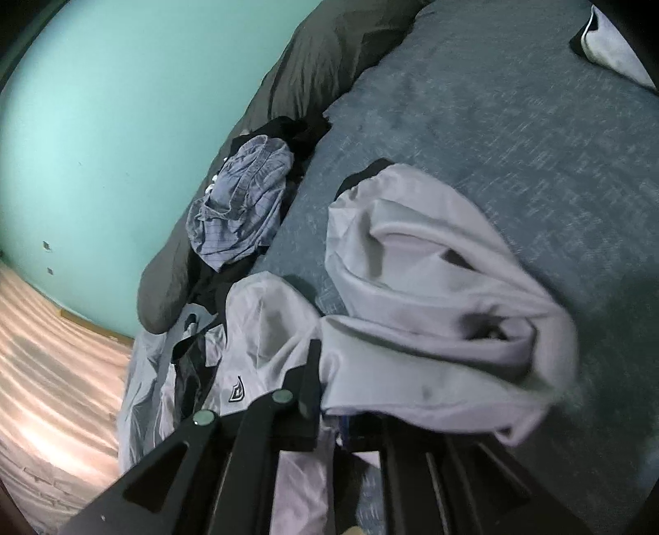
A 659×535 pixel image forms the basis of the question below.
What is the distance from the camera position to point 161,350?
3.853ft

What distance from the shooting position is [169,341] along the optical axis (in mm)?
1046

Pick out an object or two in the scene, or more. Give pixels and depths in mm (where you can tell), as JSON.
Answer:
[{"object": "blue-grey bedcover", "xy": [494, 124], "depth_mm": 152}, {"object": "floor", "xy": [54, 362]}, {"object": "striped garment", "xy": [243, 206], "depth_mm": 484}]

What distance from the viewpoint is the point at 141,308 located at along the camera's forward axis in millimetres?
1082

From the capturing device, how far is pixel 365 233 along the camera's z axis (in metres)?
0.15

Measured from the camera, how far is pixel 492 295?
0.318 feet

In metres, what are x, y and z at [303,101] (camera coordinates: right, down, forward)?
(-0.063, -0.523, 0.601)

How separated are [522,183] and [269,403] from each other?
0.624ft

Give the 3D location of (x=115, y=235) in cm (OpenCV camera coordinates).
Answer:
(-122.5, -25.2, 106.6)

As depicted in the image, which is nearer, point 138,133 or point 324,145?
point 324,145

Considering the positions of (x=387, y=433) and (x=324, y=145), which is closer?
(x=387, y=433)

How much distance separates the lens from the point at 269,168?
0.50 m

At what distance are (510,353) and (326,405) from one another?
0.08 meters

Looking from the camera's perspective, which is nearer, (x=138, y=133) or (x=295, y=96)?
(x=295, y=96)

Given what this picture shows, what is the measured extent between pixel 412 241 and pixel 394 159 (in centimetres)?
16.9

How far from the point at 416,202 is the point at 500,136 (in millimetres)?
102

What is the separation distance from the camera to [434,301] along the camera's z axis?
104mm

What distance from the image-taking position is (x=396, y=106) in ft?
1.03
